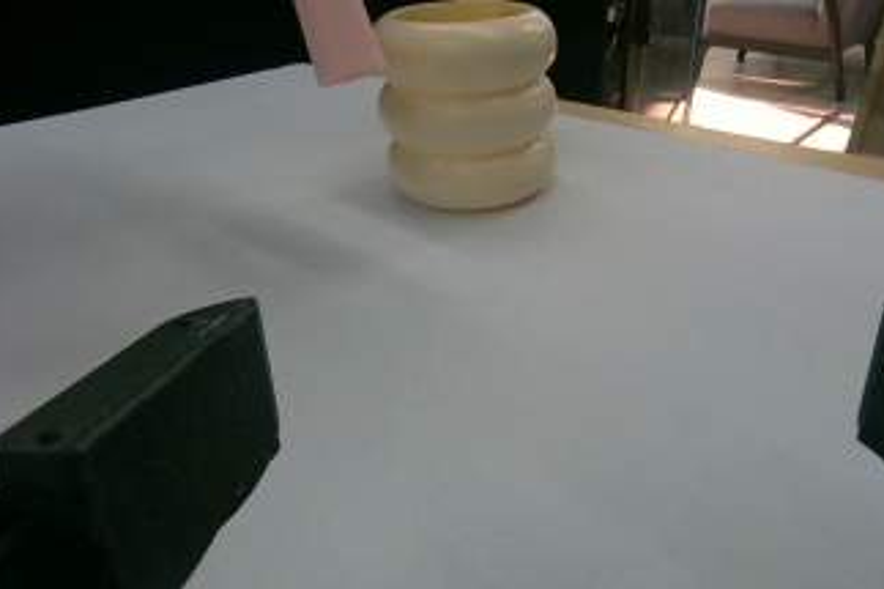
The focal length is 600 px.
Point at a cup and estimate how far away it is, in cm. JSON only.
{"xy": [472, 105], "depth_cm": 30.9}
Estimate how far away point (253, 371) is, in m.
0.084
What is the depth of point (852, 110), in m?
2.893
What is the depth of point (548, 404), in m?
0.212
